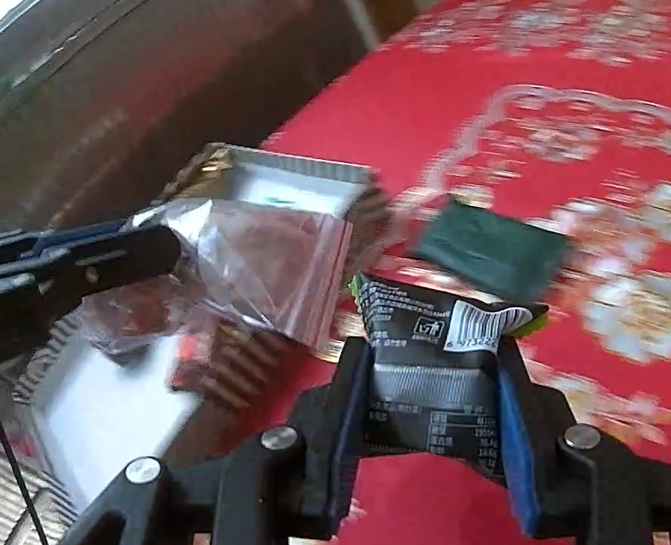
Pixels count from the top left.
- How much farther than the black barcoded packet at column 435, row 323 is the surface at column 487, row 118 from the camera, in cm?
- ~22.4 centimeters.
- distance from camera to the surface at column 641, row 481, in cm?
- ~5.8 centimeters.
- If I drew a straight line from the surface at column 73, row 145 to the black barcoded packet at column 435, row 323, how long would it be, in cm?
- ~59.0 centimeters.
- Of the surface at column 393, row 168 and the surface at column 549, row 174, which lies nearer to the camera?
- The surface at column 549, row 174.
